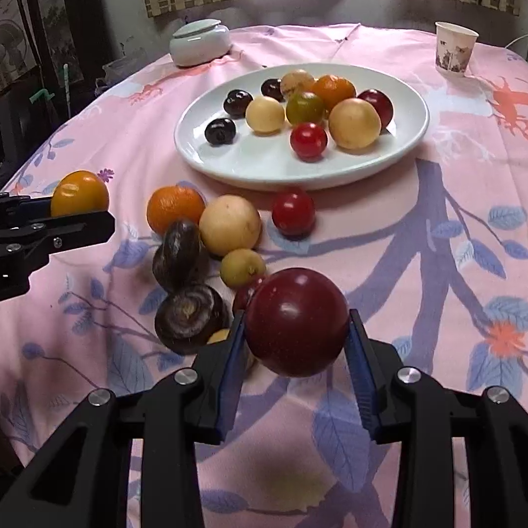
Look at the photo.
Prompt: what is distance of the dark round fruit at [296, 316] to the camera
Response: The dark round fruit at [296, 316] sits about 97 mm away.

Prompt: Order the white plate and the paper cup by distance to the camera: which is closest?
Response: It looks like the white plate is nearer.

Prompt: For the dark round fruit at [296, 316], is its width over 20 mm? (yes/no)
Response: Yes

